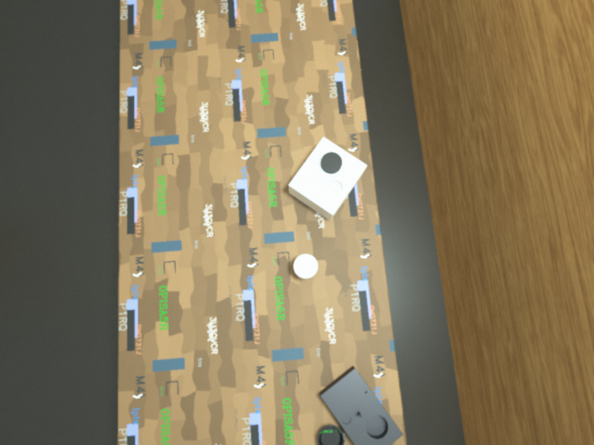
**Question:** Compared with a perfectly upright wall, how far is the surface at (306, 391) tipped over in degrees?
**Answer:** Approximately 90°.

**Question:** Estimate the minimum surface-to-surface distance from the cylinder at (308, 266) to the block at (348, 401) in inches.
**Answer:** Approximately 7 in.

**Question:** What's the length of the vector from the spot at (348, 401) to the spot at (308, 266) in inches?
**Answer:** Approximately 10 in.

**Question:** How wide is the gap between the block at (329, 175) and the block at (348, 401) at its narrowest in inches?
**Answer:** Approximately 11 in.

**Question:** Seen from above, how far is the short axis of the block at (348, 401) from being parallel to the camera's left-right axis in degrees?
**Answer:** Approximately 38°.

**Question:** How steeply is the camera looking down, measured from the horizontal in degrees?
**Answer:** Approximately 79°.

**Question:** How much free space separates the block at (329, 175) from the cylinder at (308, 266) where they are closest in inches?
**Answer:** Approximately 3 in.

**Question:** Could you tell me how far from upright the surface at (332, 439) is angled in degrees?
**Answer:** Approximately 90°.

